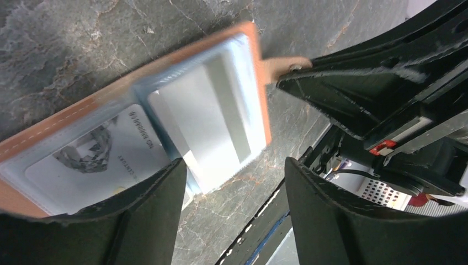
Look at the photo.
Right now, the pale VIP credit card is 6.7 centimetres from the gripper tips.
